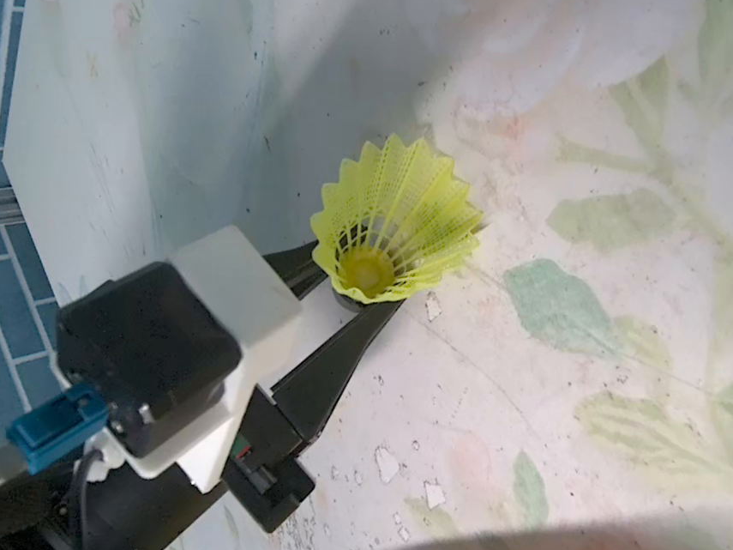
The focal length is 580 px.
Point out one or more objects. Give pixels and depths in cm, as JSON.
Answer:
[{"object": "neon yellow-green plastic shuttlecock", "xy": [399, 219], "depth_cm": 22.0}]

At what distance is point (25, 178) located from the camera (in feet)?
2.37

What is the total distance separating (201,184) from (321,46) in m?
0.16

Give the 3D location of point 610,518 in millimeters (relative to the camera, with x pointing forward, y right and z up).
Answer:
(207, 95, -88)

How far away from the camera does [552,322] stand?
21.1 centimetres

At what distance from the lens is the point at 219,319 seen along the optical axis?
0.16 m

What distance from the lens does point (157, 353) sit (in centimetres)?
15.6

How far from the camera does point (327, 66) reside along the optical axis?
282 millimetres

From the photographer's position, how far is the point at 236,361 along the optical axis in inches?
6.32

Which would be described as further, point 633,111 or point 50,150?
point 50,150

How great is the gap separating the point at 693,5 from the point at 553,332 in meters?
0.11

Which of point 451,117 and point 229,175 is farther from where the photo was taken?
point 229,175

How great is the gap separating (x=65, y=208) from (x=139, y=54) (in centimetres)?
26.1

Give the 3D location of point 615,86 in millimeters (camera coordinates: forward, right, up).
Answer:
(174, 80, 56)

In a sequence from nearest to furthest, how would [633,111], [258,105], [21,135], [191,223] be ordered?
1. [633,111]
2. [258,105]
3. [191,223]
4. [21,135]

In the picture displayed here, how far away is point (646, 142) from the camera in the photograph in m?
0.17

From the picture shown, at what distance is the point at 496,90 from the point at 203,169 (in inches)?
9.52

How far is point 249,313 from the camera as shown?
0.16m
